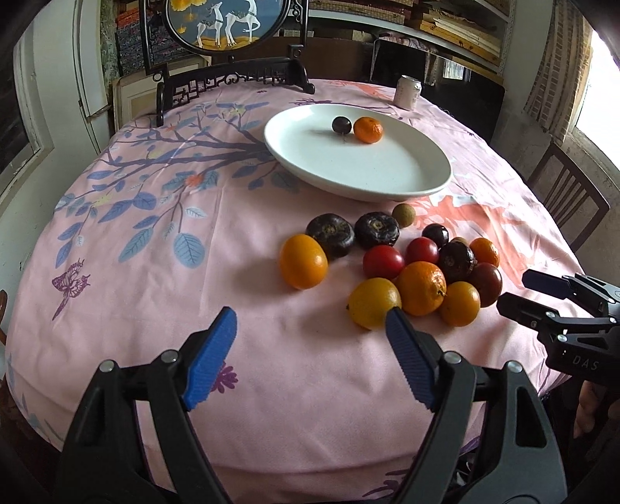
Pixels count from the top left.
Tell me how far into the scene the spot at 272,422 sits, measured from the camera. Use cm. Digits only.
11.0
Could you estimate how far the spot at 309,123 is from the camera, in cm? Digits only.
34.1
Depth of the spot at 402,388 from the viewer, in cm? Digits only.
12.8
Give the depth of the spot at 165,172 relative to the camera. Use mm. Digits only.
269
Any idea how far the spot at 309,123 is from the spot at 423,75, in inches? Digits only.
104.9
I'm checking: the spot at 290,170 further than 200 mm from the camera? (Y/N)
Y
